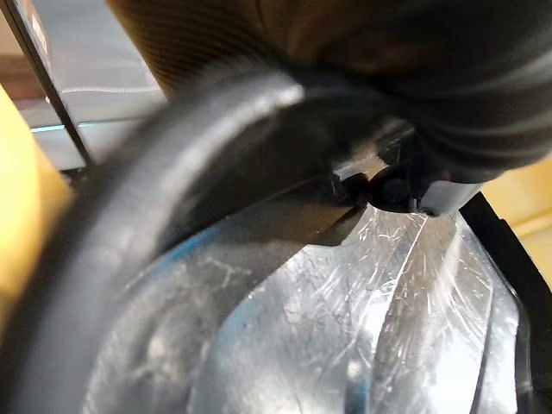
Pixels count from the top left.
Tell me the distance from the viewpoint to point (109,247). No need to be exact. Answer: Estimated at 0.05 meters.
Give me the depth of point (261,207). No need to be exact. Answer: Maybe 0.09 meters.
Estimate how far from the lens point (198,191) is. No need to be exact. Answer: That's 0.06 meters.
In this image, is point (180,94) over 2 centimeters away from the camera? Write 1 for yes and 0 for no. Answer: 1
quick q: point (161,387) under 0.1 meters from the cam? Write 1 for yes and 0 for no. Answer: 1
